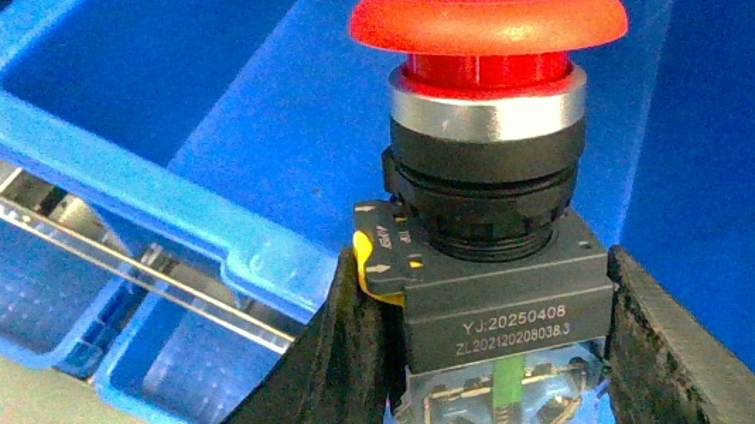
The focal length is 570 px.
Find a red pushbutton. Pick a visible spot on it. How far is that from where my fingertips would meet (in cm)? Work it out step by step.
Where the fingertips would meet: at (497, 266), depth ≈ 10.0 cm
Red pushbutton: at (472, 33), depth ≈ 6.9 cm
Ahead = object depth - fingertip depth = 6.9 - 10.0 = -3.1 cm
Right of the fingertips ≈ -0.5 cm
Down from the fingertips ≈ -3.5 cm
Total distance = sqrt(ahead^2 + right^2 + down^2) = sqrt((-3.1)^2 + (-0.5)^2 + (-3.5)^2) = 4.7 cm
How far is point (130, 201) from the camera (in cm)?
18.5
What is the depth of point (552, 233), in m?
0.09
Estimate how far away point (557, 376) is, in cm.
8.8
